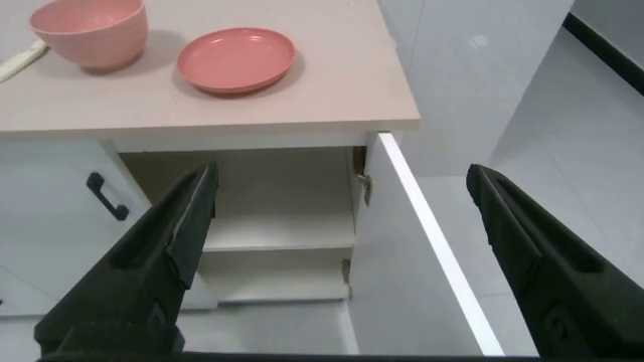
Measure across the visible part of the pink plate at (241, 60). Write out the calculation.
Physical span ≈ 16.8 cm
Edges: (177, 60), (294, 60)
Span in the image = 294 − 177 = 117 px
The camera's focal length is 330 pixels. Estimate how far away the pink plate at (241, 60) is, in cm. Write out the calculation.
Distance from the camera = focal length × physical span / span in the image = 330 × 16.8 / 117 = 47.4 cm
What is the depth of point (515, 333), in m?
0.965
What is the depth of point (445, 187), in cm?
127.8
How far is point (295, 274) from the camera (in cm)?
94.0
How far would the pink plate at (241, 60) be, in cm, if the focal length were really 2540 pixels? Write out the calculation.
Distance from the camera = focal length × physical span / span in the image = 2540 × 16.8 / 117 = 364.7 cm
